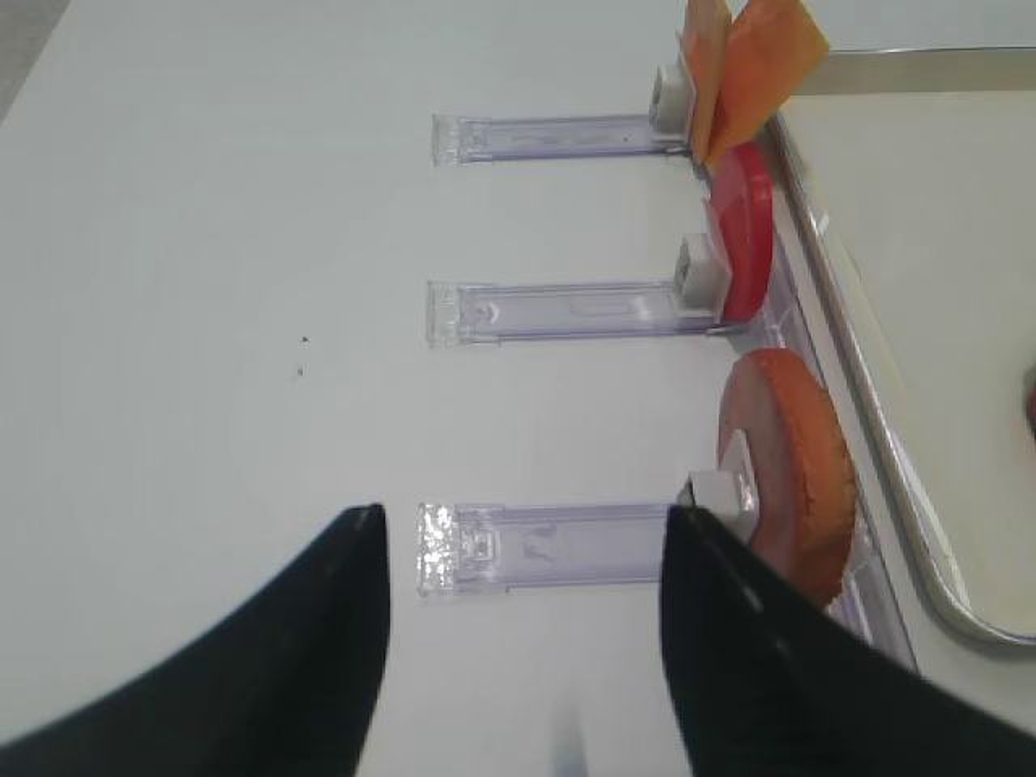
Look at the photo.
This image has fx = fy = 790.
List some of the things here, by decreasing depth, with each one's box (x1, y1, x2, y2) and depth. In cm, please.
clear plastic rail: [432, 113, 688, 167], 49.4 cm
beige metal-rimmed tray: [767, 49, 1036, 646], 46.6 cm
orange plastic piece: [681, 0, 732, 162], 42.7 cm
orange plastic piece: [706, 0, 829, 170], 42.5 cm
clear plastic rail: [427, 282, 728, 348], 41.0 cm
red object: [711, 142, 774, 322], 35.5 cm
clear plastic rail: [418, 503, 669, 596], 33.4 cm
brown round disc: [719, 350, 856, 605], 25.0 cm

